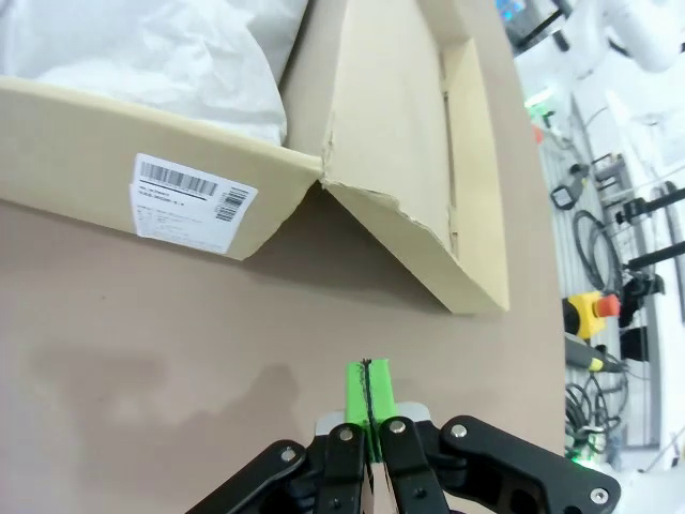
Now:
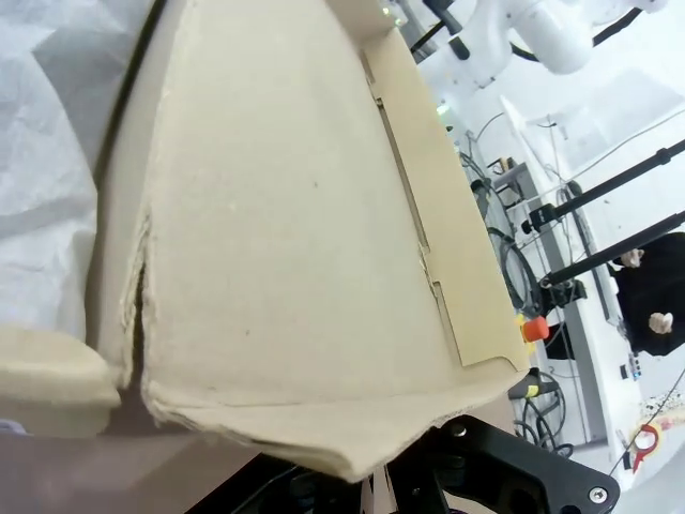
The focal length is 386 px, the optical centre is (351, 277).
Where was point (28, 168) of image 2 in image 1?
[255, 92]
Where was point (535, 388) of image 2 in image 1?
[599, 363]
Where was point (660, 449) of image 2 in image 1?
out of view
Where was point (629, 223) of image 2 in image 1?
out of view
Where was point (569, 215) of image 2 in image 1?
[661, 212]
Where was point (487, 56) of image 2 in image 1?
[586, 49]
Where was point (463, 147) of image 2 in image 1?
[566, 132]
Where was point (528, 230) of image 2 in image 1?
[620, 221]
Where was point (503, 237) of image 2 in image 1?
[595, 221]
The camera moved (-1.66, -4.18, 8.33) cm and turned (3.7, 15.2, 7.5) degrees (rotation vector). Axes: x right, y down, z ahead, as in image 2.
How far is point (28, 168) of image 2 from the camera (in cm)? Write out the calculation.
In image 1: (255, 92)
Lens distortion: too large to triangulate
Depth by eye ≈ 7.4 cm
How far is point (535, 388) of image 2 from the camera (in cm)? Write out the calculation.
In image 1: (599, 363)
Lens distortion: too large to triangulate
Depth by eye ≈ 58.2 cm
